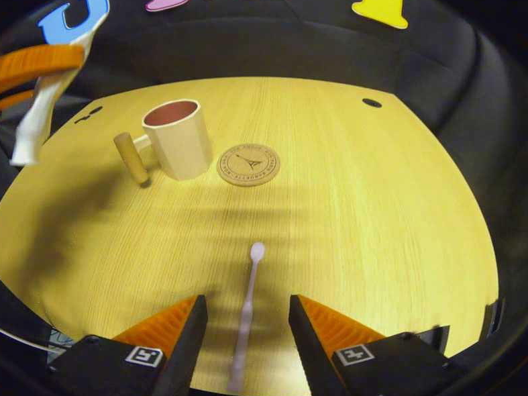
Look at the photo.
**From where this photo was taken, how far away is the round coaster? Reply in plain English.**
Relative to the camera, the round coaster sits at a depth of 0.305 m.

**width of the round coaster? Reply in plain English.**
Measured across, the round coaster comes to 0.091 m.

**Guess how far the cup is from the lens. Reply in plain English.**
From where the picture was taken, the cup is about 0.220 m away.

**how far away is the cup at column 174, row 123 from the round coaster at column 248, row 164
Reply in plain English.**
The segment joining the round coaster at column 248, row 164 and the cup at column 174, row 123 has a length of 0.127 m.

